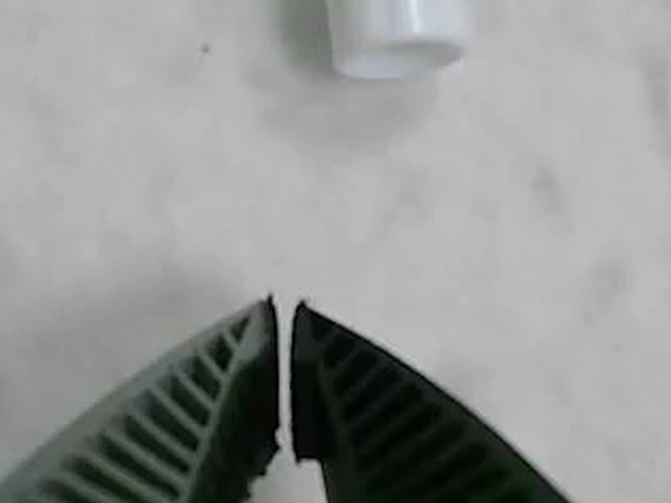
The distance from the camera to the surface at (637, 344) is 17.6 centimeters.
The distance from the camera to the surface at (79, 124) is 18.1 centimeters.
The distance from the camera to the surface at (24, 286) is 17.9 centimeters.
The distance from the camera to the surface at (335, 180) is 18.0 centimeters.
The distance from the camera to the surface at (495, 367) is 17.7 centimeters.
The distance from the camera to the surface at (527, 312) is 17.7 centimeters.
